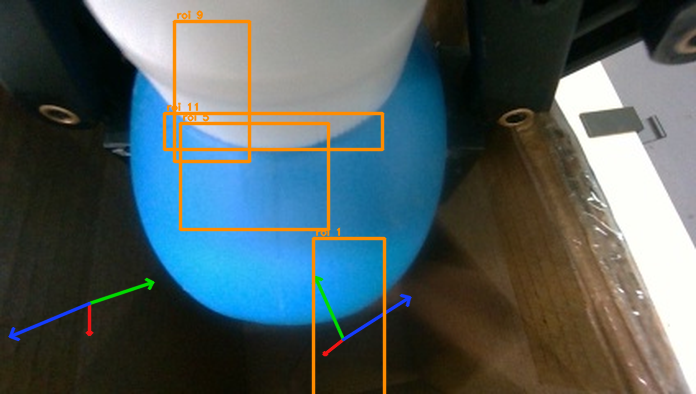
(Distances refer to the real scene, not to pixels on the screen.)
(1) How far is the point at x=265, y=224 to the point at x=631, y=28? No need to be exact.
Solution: The point at x=265, y=224 and the point at x=631, y=28 sit about 76 millimetres from each other.
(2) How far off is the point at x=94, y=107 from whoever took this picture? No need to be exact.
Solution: The z-distance from the camera to the point at x=94, y=107 is 70 millimetres.
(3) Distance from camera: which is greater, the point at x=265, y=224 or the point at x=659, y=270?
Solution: Comparing the point at x=659, y=270 and the point at x=265, y=224, the more distant object is the point at x=659, y=270.
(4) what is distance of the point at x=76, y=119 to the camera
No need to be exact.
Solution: In this image, the depth of the point at x=76, y=119 is roughly 72 millimetres.
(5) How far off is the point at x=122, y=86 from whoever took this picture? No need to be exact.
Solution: The range from the camera to the point at x=122, y=86 is 80 millimetres.
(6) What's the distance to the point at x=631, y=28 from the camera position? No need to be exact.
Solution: The depth of the point at x=631, y=28 is 65 millimetres.
